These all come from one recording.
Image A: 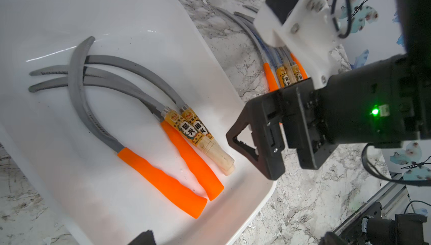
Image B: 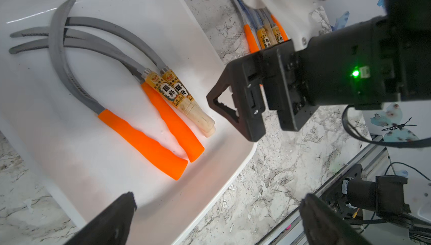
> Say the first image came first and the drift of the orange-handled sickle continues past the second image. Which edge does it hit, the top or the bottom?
the top
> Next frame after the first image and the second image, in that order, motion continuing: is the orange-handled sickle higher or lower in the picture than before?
higher
